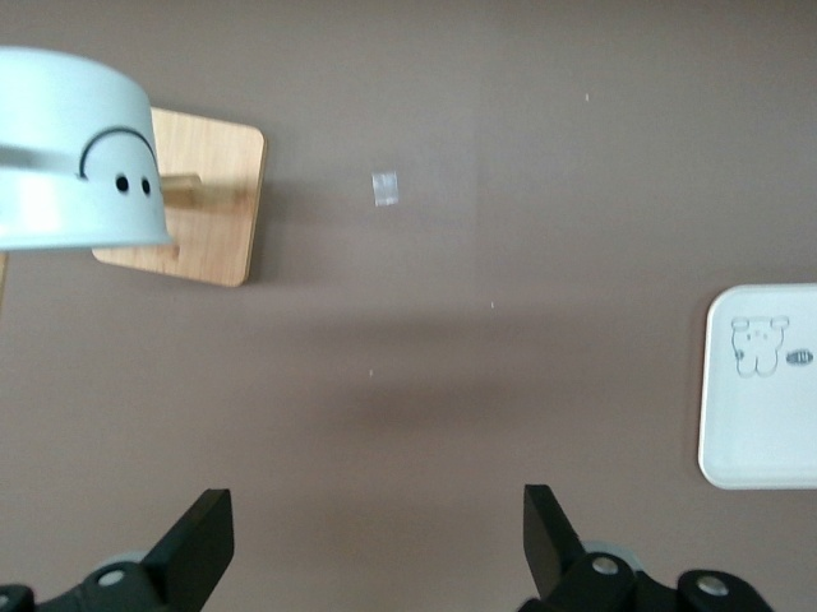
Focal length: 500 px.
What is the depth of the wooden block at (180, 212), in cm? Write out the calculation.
Actual size ≈ 16.3 cm
Endpoints: (168, 275), (199, 116)
Size in pixels = √((199 − 168)² + (275 − 116)²) = 162 px
Distance from the camera = focal length × actual size / size in pixels = 500 × 16.3 / 162 = 50.3 cm
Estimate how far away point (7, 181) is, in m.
0.221
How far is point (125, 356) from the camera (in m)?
0.534
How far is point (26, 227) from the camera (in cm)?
22.3
